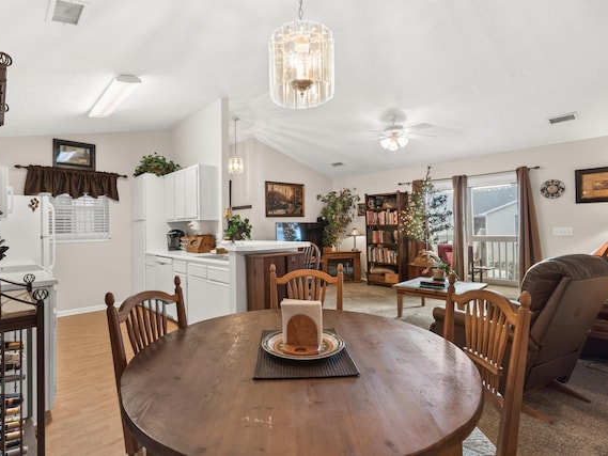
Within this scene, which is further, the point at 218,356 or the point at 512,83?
the point at 512,83

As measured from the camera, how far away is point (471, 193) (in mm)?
6318

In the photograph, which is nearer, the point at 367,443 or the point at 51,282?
the point at 367,443

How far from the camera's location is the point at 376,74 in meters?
3.81

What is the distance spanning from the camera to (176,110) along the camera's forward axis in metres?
4.74

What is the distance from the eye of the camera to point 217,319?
5.59 feet

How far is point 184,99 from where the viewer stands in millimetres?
4340

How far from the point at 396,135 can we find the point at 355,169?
272cm

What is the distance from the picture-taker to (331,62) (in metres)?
2.00

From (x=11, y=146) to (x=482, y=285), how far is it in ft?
21.3

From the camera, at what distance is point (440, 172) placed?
6.44 m

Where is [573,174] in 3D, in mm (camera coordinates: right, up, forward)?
(3883, 771, 5067)

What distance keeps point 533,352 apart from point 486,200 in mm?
4683

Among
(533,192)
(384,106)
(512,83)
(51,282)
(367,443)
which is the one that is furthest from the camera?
(533,192)

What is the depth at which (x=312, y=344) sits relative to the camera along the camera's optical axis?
1245 mm

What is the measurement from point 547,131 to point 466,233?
2.02 metres

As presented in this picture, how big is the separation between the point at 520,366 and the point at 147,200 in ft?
16.4

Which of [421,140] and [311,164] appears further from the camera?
[311,164]

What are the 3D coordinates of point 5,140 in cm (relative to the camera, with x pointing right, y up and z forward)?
(-392, 115, 433)

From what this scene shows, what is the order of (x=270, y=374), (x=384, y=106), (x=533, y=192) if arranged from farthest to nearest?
(x=533, y=192)
(x=384, y=106)
(x=270, y=374)

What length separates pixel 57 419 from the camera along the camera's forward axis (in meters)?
2.15

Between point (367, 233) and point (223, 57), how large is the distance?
481 centimetres

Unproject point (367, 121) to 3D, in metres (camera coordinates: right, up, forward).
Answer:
(0.92, 1.57, 5.03)
